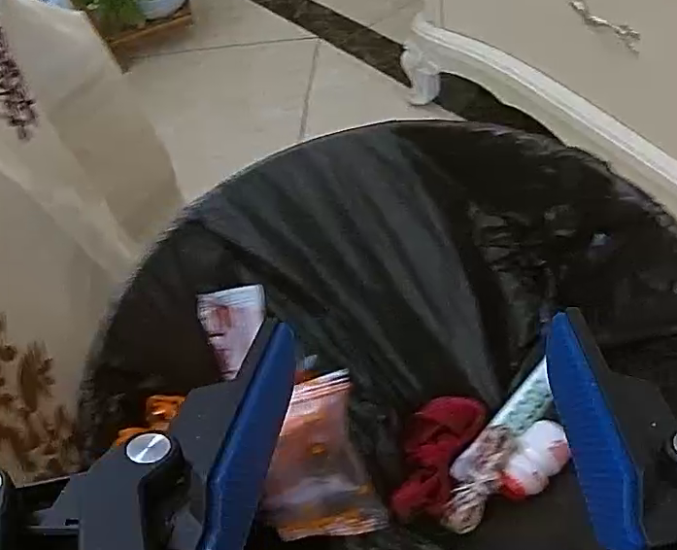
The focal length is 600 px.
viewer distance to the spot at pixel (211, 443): 0.09 m
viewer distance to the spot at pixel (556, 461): 0.26 m
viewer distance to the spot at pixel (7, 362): 0.19 m
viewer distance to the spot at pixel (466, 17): 0.87 m
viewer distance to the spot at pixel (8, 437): 0.17 m
